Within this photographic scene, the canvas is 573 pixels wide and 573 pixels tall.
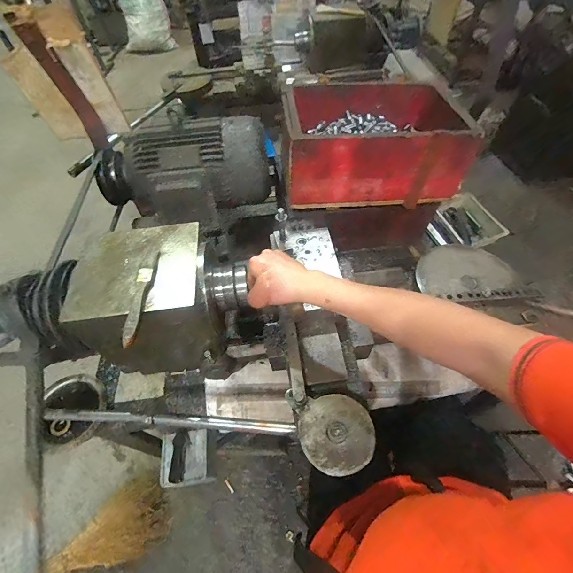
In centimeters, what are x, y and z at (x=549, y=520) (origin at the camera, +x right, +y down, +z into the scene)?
(18.2, 16.2, 21.6)

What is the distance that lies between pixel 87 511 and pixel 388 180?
1497 millimetres

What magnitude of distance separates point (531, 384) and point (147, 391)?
142.7 cm

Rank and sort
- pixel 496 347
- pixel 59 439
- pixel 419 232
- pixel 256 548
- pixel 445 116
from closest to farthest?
pixel 496 347
pixel 59 439
pixel 445 116
pixel 419 232
pixel 256 548

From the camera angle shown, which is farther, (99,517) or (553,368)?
(99,517)

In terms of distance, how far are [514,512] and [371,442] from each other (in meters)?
0.179

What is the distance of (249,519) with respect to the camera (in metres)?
1.096

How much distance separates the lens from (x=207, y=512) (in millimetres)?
1118

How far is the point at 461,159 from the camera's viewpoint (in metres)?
0.601

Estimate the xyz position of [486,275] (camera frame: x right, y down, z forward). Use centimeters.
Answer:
(38.5, -2.1, 60.0)

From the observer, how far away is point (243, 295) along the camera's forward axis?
0.483 m

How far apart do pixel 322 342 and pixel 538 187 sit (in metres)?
2.400

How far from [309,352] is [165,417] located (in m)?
0.237

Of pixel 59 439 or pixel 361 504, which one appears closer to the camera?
pixel 361 504

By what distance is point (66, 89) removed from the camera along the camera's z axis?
0.735 m

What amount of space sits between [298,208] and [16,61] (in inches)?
26.97

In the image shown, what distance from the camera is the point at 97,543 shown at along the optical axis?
1.035 m

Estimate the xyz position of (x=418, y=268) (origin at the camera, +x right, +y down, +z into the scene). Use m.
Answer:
(0.259, -0.035, 0.612)

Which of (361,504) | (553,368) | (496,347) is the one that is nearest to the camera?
(553,368)

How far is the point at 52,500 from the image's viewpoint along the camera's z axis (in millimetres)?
1119

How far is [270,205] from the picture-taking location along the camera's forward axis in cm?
94.3

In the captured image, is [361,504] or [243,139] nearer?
[361,504]

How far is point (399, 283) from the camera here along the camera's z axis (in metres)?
0.619
